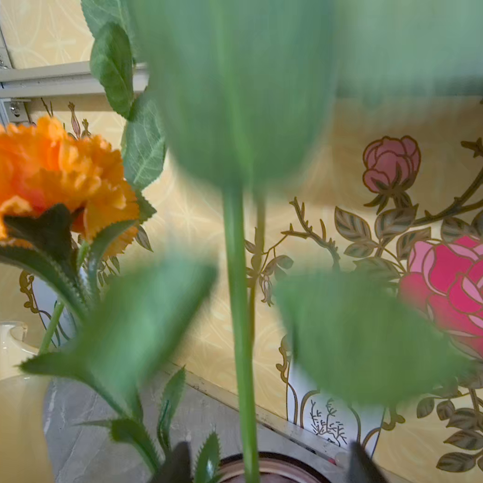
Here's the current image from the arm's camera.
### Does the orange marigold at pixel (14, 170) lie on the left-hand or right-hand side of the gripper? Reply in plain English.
Left, no doubt.

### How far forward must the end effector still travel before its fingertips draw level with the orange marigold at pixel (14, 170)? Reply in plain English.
About 1.4 inches along the axis.

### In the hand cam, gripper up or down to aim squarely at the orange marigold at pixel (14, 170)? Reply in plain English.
Nudge it up.

